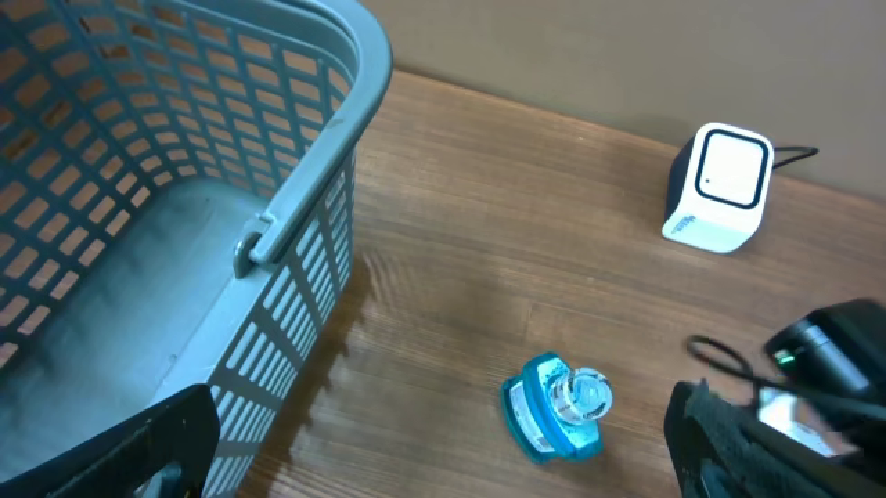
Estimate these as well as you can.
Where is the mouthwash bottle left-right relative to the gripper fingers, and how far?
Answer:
Right: 3 inches
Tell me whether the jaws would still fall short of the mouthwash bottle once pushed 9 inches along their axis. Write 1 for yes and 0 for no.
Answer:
0
